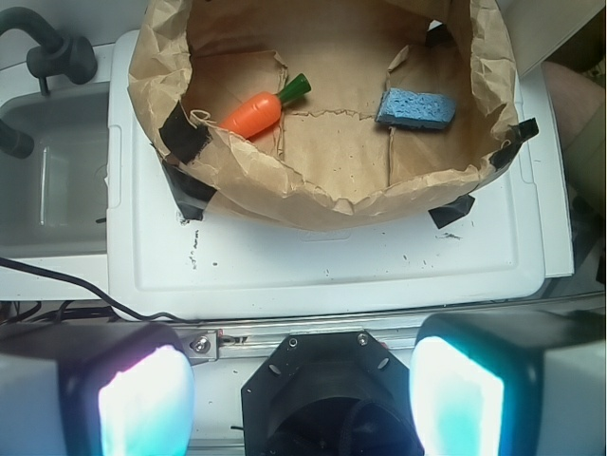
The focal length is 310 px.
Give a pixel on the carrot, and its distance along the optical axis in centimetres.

(259, 110), 28.0 cm

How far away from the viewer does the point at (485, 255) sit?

Around 28.3 cm.

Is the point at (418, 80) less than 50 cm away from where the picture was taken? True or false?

True.

